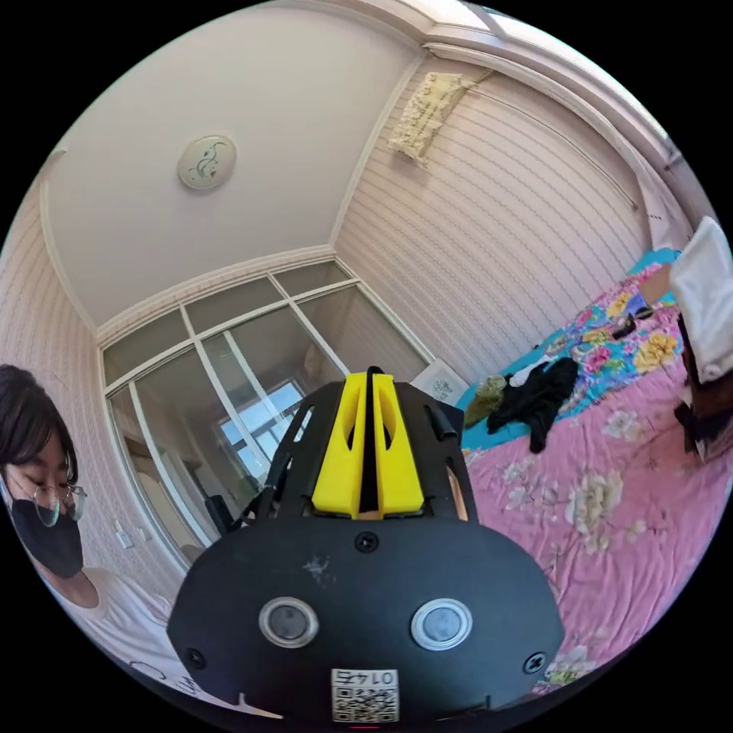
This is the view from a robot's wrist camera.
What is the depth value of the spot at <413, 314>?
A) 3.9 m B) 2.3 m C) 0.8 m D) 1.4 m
B
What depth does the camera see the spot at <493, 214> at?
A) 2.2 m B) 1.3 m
B
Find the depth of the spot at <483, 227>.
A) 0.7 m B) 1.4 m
B
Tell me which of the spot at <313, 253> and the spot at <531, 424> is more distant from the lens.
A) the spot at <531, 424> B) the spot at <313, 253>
B
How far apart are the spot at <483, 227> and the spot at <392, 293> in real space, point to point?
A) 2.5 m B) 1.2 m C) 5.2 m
B
